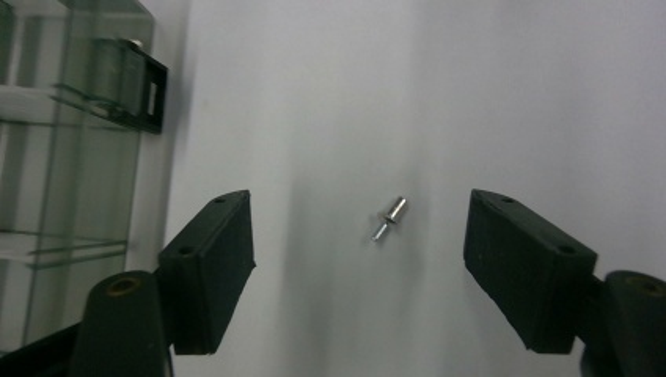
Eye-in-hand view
Q: Which is nearest the camera out of point (197, 336) and point (3, 99)? Answer in a sentence.
A: Point (197, 336) is nearer the lens.
Q: How far apart are point (526, 24) and point (3, 99) in real space, point to point? Tell me briefly.
A: roughly 7.3 in
Q: If I'm looking through this camera, how far away is point (512, 82)? Tell me briefly.
A: Looks like 5.1 in.
Q: i need the depth for point (564, 200)
Tell me briefly.
A: 5.0 in from the camera.
Q: What's the range from the camera to point (630, 256)? Answer in a sentence.
A: It's 4.8 in away.
Q: Is it more than 10 in from the camera to point (13, 135)? (Y/N)
A: N
